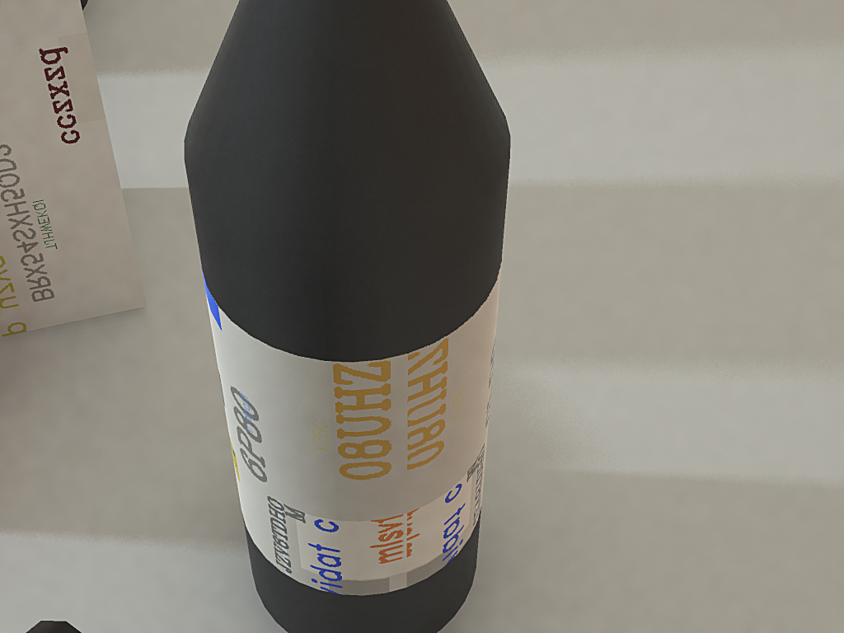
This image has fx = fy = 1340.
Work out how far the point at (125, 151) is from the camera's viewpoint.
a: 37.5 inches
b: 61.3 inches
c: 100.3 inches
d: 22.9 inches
d
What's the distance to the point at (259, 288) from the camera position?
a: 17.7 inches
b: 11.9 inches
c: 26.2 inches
b
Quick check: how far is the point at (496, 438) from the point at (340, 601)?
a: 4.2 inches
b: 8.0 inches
a
